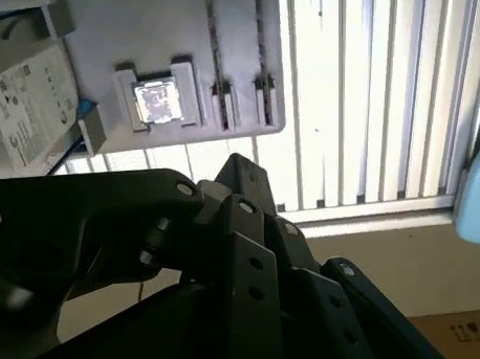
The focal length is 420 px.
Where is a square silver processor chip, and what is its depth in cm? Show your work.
Position in the image: (158, 102)
Endpoints: (154, 80), (161, 123)
Size in the image = √((161 − 154)² + (123 − 80)²) = 44 px
True size ≈ 3.5 cm
Distance = focal length × true size / size in the image = 420 × 3.5 / 44 = 33.4 cm
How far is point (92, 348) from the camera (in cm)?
6.4
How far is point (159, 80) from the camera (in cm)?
33.3
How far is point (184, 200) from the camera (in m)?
0.106
